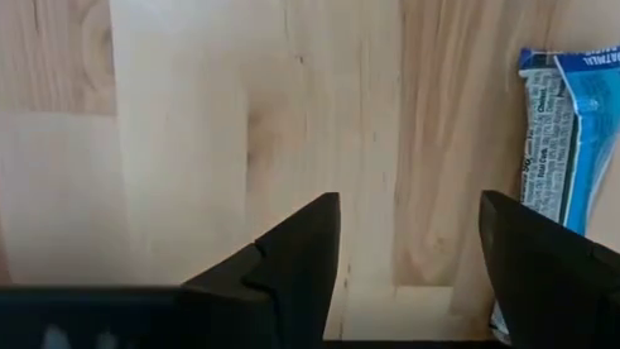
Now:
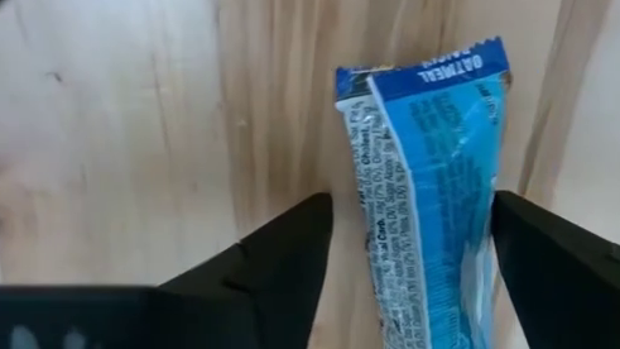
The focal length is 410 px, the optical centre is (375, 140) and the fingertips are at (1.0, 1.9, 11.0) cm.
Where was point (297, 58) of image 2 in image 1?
[451, 47]
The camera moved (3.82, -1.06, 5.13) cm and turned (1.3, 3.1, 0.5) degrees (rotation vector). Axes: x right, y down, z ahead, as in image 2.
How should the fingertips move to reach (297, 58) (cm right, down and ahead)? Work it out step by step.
Same point in image 1: (451, 47)
Lens distortion: small
Corrected for the turn = (451, 47) rotated by (-1.3, -3.1, -0.5) degrees = (427, 57)
Parallax in x = 427 − 297 = 130 px
Pixels from centre = 427 − 375 = 52 px
Depth = (focal length × move right − pixels from centre × move ahead) ÷ parallax = (410 × 3.82 − 52 × 5.13) ÷ 130 = (1566.2 − 266.76) ÷ 130 = 1299.44 ÷ 130 = 10.0 cm
Right of the camera = (x − centre x) × depth ÷ focal length = (297 − 375) × 10.0 ÷ 410 = -1.9 cm
Down from the camera = (y − centre y) × depth ÷ focal length = (58 − 140) × 10.0 ÷ 410 = -2.0 cm
From the fingertips = (right, down, depth) − fingertips = (-1.9, -2.0, 10.0) − (1.0, 1.9, 11.0) = (-2.9, -3.9, -1.0) cm
Would the fingertips close on that exact spot? no
